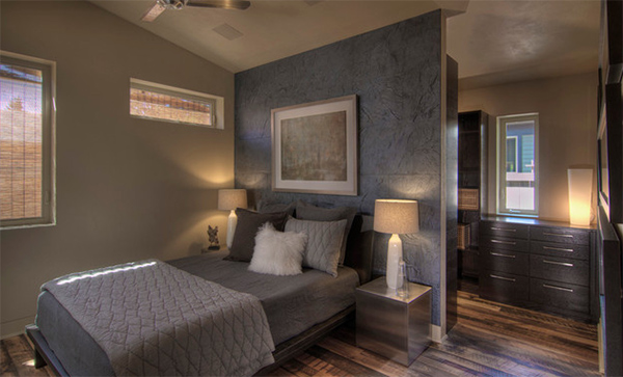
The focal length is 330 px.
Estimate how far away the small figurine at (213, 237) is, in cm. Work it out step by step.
Opposite edges: (210, 225), (212, 250)
Actual size ≈ 30.8 cm
Apparent size = sqrt((212 - 210)^2 + (250 - 225)^2) = 25 px
Distance = focal length * actual size / apparent size = 330 * 30.8 / 25 = 406.6 cm
